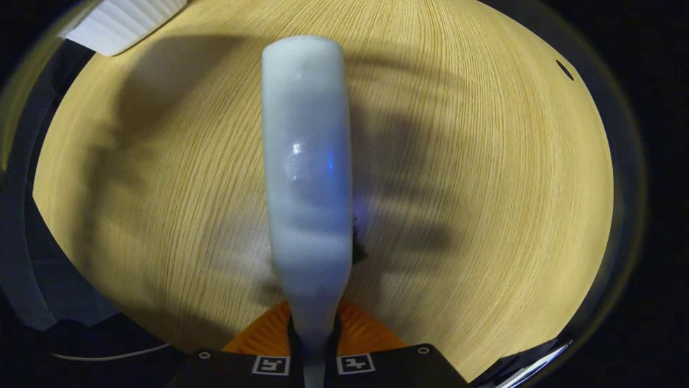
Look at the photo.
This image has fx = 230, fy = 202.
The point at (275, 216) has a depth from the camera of 0.08 m.
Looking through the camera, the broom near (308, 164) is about 0.07 m away.
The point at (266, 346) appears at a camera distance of 0.07 m.
